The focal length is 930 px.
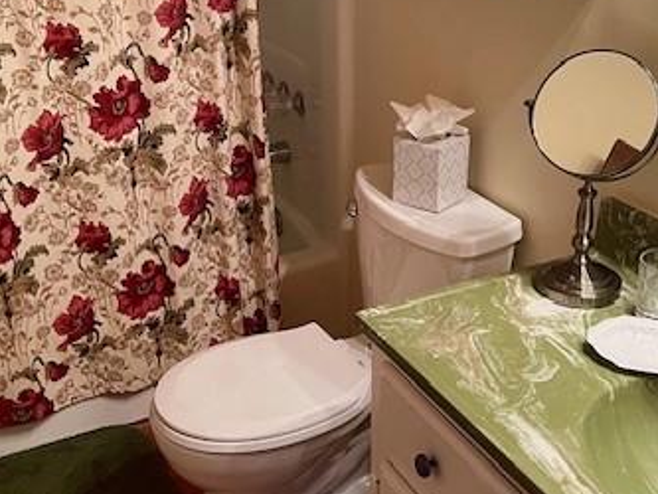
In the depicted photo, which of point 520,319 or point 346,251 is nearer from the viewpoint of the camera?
point 520,319

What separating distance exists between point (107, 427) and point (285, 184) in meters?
0.84

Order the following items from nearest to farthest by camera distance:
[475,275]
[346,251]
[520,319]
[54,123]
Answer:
[520,319] → [475,275] → [54,123] → [346,251]

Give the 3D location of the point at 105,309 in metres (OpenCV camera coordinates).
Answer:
(-0.52, 0.15, 2.25)

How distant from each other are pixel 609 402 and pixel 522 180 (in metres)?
0.62

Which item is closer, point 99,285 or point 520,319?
point 520,319

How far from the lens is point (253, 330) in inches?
97.4

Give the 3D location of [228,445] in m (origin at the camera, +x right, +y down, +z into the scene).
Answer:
(-0.18, 0.35, 1.68)

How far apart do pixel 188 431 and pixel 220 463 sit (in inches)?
3.2

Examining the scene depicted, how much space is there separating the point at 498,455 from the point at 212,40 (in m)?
1.29

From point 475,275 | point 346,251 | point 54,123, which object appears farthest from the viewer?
point 346,251

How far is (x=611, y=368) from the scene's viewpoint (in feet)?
4.06

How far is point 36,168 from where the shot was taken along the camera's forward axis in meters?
2.03

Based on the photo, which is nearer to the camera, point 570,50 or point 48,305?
point 570,50

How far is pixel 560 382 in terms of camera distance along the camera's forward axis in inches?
47.8

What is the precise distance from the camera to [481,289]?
56.7 inches

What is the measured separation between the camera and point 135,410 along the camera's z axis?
2.45 m

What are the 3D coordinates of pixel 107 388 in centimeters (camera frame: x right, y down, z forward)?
(-54, 35, 236)

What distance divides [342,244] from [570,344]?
125 cm

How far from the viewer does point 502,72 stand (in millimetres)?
1711

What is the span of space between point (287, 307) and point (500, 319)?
1.26 m

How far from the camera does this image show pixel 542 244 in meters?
1.70

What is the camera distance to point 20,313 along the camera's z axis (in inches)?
85.0
